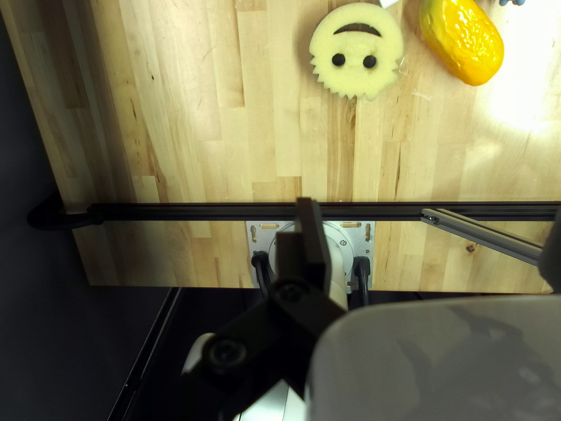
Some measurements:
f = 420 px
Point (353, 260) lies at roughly 627 mm from the camera.
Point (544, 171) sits 548 mm from the camera.
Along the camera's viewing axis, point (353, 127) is 540 mm out.
